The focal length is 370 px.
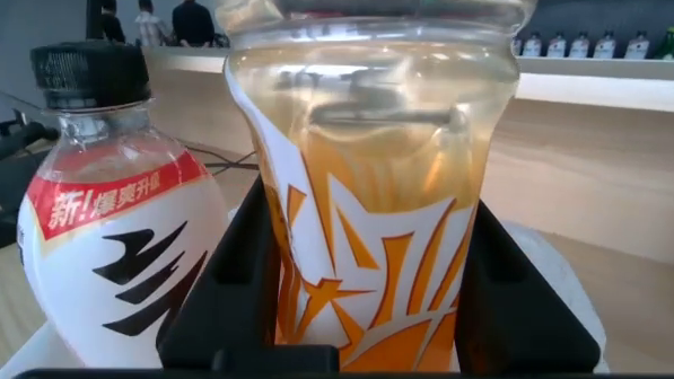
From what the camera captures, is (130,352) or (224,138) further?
(224,138)

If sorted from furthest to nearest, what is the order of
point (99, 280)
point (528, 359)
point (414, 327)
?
1. point (99, 280)
2. point (414, 327)
3. point (528, 359)

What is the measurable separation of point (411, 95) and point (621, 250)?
0.406 meters

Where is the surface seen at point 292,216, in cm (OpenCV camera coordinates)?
(-0.9, 0.6, 7.9)

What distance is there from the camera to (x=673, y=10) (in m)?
1.427

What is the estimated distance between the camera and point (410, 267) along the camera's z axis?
3.13 inches

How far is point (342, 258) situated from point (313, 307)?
15 millimetres

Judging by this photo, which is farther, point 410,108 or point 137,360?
point 137,360

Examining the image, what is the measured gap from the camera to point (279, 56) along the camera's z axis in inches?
2.77

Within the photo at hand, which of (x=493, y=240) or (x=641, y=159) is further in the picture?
(x=641, y=159)

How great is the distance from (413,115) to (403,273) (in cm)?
3.4

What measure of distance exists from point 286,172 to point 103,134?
0.239 feet

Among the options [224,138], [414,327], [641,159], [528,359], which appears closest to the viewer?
[528,359]

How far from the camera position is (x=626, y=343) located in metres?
0.272

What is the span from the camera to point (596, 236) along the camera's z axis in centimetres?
37.5

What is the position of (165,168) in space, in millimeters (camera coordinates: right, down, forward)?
(-56, -7, 119)

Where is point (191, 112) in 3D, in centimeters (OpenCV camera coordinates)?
(-26.5, -14.0, 66.6)

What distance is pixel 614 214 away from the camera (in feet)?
1.173

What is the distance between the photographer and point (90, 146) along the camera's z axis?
0.111 meters

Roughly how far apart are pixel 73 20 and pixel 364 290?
0.461 m

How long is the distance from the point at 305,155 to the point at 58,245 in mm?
85

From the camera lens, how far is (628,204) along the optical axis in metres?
0.348

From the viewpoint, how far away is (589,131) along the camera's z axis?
34.2cm
